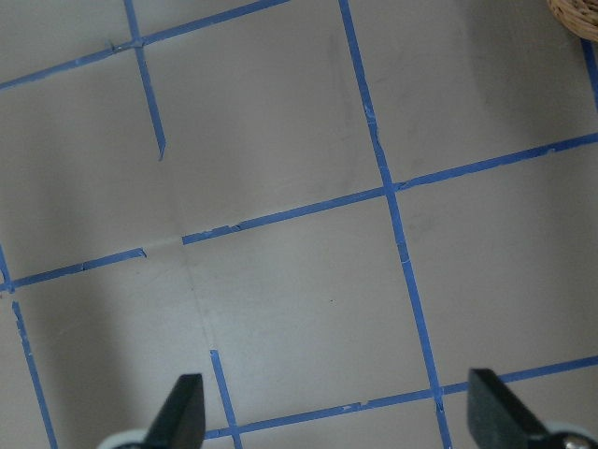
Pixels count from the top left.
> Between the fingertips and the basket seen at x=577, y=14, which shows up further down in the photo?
the fingertips
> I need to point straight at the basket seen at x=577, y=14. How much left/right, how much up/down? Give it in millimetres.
right 237, up 220
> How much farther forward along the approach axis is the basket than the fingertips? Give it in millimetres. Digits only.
254
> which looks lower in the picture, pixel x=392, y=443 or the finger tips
pixel x=392, y=443
